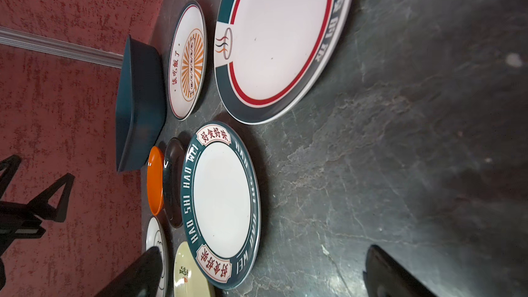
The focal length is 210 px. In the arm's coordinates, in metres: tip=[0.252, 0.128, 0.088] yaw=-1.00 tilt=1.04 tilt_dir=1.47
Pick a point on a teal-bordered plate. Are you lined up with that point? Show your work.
Teal-bordered plate: pixel (285, 2)
Going straight down, the gripper lands at: (348, 228)
Gap right in the image: about -0.045 m
Gap up in the image: about 0.175 m
Image right, in the arm's axes = (cos(yaw), sin(yaw)) = (cos(-1.00), sin(-1.00)) = (0.540, -0.841)
Image up, in the arm's axes = (-sin(yaw), cos(yaw)) = (0.841, 0.540)
Move = gap right * image right + gap up * image up = -0.045 * (0.540, -0.841) + 0.175 * (0.841, 0.540) = (0.123, 0.132) m
Target = tip + move = (0.252, 0.128) + (0.123, 0.132) = (0.375, 0.260) m
Distance to move = sqrt(0.123^2 + 0.132^2) = 0.180 m
Lined up (within 0.02 m)? 0.180 >= 0.02, so no
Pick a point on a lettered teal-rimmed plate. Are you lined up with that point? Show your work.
Lettered teal-rimmed plate: pixel (219, 192)
Going straight down, the gripper lands at: (348, 228)
Gap right in the image: about -0.173 m
Gap up in the image: about 0.006 m
Image right, in the arm's axes = (cos(yaw), sin(yaw)) = (cos(-1.00), sin(-1.00)) = (0.540, -0.841)
Image up, in the arm's axes = (-sin(yaw), cos(yaw)) = (0.841, 0.540)
Move = gap right * image right + gap up * image up = -0.173 * (0.540, -0.841) + 0.006 * (0.841, 0.540) = (-0.088, 0.149) m
Target = tip + move = (0.252, 0.128) + (-0.088, 0.149) = (0.164, 0.277) m
Distance to move = sqrt((-0.088)^2 + 0.149^2) = 0.173 m
Lined up (within 0.02 m)? 0.173 >= 0.02, so no
